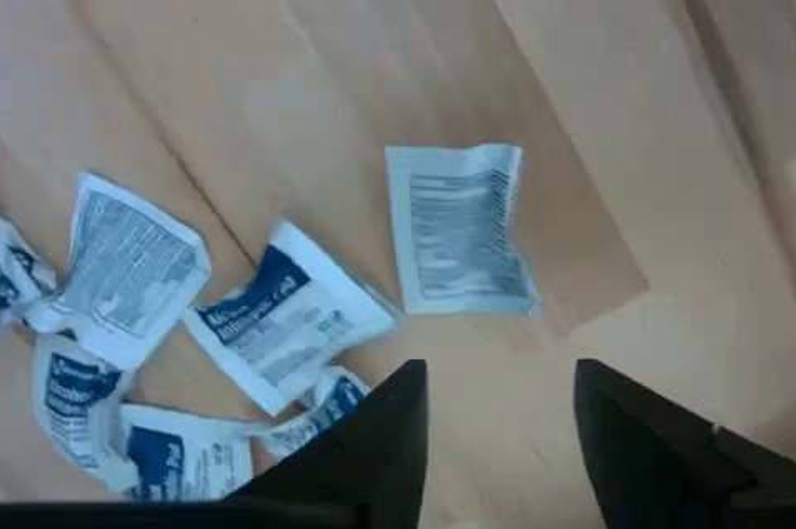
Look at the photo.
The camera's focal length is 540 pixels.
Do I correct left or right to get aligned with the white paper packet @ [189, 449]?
left
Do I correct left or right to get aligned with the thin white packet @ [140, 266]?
left
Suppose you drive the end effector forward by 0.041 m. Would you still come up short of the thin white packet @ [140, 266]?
Yes
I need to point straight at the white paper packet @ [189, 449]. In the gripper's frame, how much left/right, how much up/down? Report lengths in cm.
left 10 / down 6
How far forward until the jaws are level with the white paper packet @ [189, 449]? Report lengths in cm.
5
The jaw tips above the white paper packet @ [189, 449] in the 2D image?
Yes
